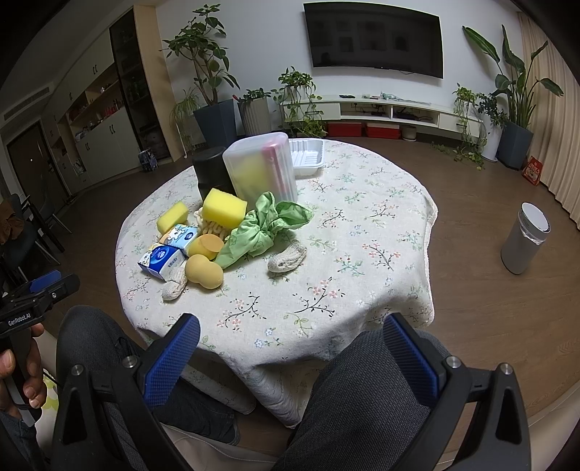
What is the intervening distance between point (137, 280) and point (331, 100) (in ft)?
6.585

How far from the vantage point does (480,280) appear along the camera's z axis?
0.714 meters

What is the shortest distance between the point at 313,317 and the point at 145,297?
0.253 metres

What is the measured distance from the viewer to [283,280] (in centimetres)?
28.4

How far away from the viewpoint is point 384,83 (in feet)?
5.243

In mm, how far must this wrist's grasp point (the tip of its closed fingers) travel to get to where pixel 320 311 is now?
125

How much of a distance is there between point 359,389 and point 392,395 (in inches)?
1.10

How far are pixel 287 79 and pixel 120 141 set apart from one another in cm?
233.7

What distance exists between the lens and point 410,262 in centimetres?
27.5

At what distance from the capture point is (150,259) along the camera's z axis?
310 millimetres

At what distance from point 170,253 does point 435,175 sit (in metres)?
1.712

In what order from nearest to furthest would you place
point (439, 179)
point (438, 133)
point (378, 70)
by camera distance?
point (439, 179)
point (378, 70)
point (438, 133)

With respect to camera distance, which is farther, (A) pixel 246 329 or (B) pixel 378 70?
(B) pixel 378 70

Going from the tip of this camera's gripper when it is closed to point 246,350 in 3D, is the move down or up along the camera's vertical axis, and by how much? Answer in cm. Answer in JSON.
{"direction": "down", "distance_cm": 7.1}

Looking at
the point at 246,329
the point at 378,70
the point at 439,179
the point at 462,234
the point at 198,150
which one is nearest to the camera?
the point at 246,329

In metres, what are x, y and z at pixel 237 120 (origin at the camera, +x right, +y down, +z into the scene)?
(-0.595, -1.461, 2.119)

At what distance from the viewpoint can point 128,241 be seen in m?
0.404

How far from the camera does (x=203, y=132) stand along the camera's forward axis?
6.284ft

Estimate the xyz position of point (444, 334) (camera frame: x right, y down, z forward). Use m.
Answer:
(0.548, 0.294, 0.611)

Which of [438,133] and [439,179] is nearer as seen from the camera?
[439,179]

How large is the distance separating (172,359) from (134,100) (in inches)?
120.94

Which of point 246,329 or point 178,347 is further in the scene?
point 246,329

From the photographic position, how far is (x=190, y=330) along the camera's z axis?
97mm

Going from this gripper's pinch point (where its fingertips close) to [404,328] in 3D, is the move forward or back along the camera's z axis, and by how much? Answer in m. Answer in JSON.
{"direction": "back", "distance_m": 0.040}

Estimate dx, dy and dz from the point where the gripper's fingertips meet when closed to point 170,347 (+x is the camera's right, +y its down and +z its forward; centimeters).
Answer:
(-5.1, 0.4, -5.2)

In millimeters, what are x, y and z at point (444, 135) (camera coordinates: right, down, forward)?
(1679, -1269, 1746)

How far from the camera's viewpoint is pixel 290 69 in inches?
62.81
